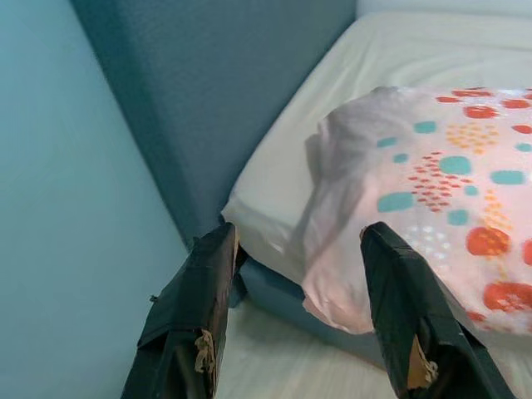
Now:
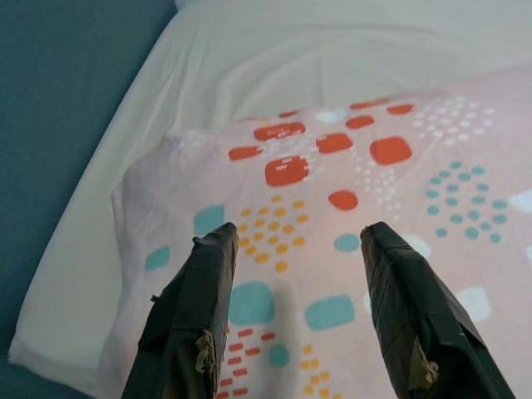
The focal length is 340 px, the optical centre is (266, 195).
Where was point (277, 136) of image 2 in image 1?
[470, 95]
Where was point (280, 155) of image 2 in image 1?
[474, 104]
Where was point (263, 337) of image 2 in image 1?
[462, 181]
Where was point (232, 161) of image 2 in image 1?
[439, 102]
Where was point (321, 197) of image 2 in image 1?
[506, 126]
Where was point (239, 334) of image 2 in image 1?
[446, 177]
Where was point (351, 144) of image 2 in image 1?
[528, 105]
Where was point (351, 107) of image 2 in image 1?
[526, 89]
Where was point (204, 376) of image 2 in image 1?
on the gripper
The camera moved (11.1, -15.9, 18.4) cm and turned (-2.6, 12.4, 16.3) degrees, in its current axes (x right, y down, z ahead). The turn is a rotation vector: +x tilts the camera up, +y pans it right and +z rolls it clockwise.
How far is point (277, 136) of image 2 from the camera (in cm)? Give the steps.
In image 1: (470, 95)
Lens distortion: small
Without the rotation = (470, 95) rotated by (2.6, -12.4, -16.3) degrees = (349, 48)
Parallax in y = 48 − 136 = -88 px
Pixels from centre = 48 − 195 = -147 px
Depth = (focal length × move down − pixels from centre × move ahead) ÷ parallax = (340 × (-15.9) − (-147) × 18.4) ÷ (-88) = (-5406 − (-2704.8)) ÷ (-88) = -2701.2 ÷ (-88) = 30.7 cm
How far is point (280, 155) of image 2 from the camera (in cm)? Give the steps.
In image 1: (474, 104)
Lens distortion: small
Without the rotation = (474, 104) rotated by (2.6, -12.4, -16.3) degrees = (355, 55)
Parallax in y = 55 − 155 = -100 px
Pixels from centre = 55 − 195 = -140 px
Depth = (focal length × move down − pixels from centre × move ahead) ÷ parallax = (340 × (-15.9) − (-140) × 18.4) ÷ (-100) = (-5406 − (-2576)) ÷ (-100) = -2830 ÷ (-100) = 28.3 cm
